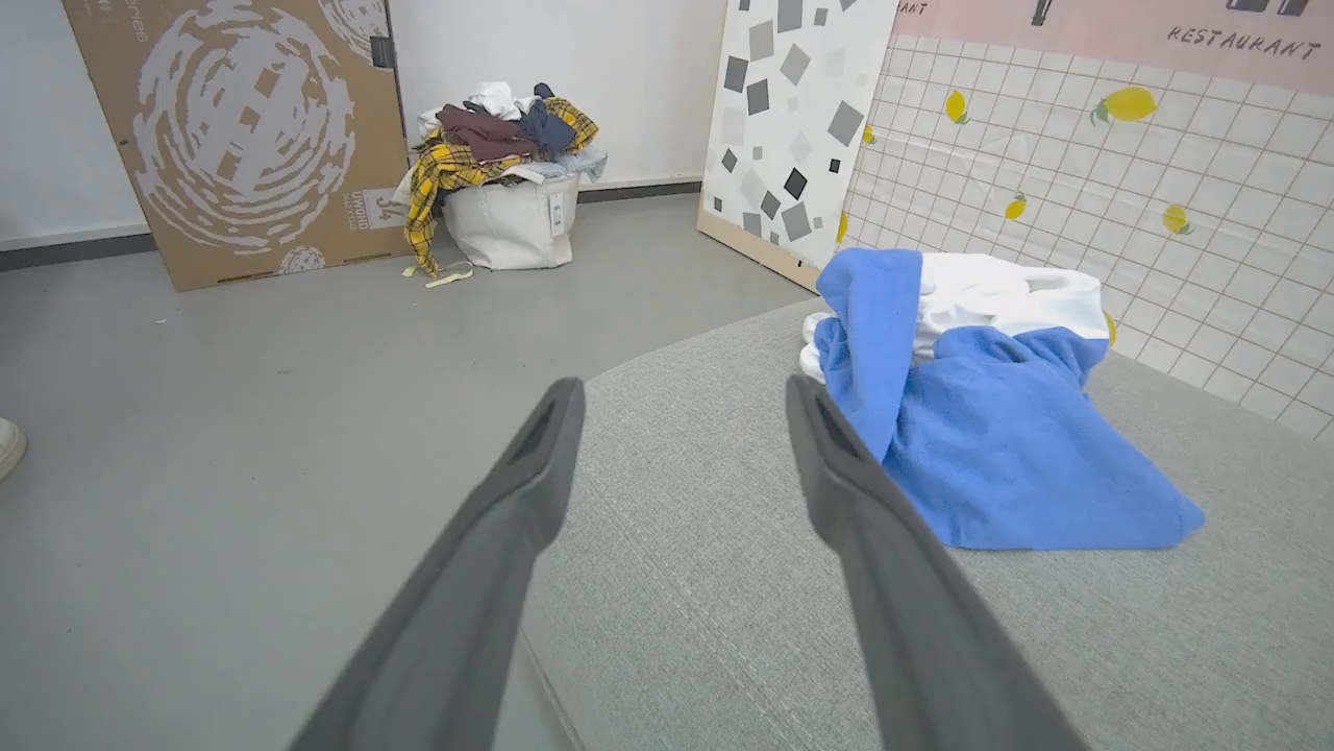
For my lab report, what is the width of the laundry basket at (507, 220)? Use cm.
21.7 cm

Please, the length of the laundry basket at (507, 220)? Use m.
0.328 m

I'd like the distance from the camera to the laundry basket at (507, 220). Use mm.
1293 mm

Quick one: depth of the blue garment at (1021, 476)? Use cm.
26.8 cm

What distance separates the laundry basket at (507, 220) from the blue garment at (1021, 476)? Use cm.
125.2 cm

